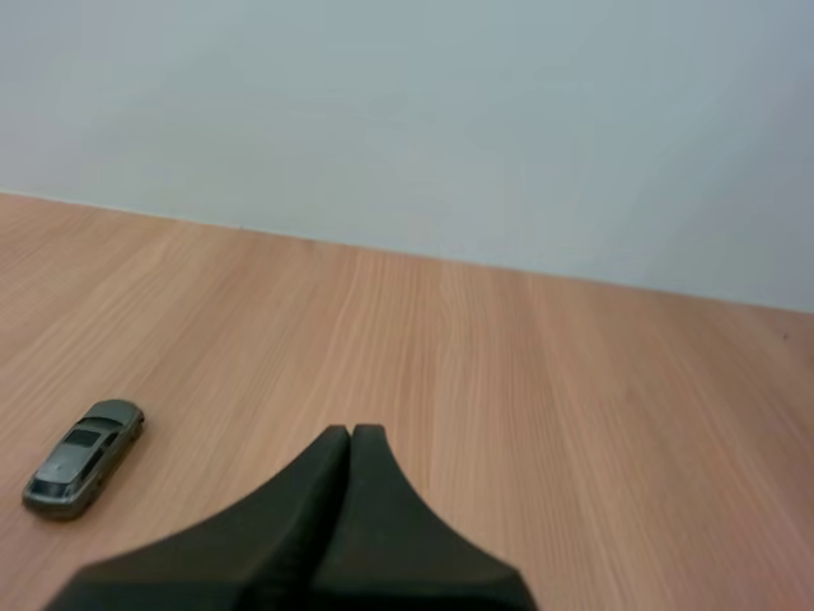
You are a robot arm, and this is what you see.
Q: Quick check: width of the car at column 66, row 484, in cm?
A: 2.7 cm.
Q: Report the depth value at the car at column 66, row 484. I need it in cm.
A: 21.8 cm.
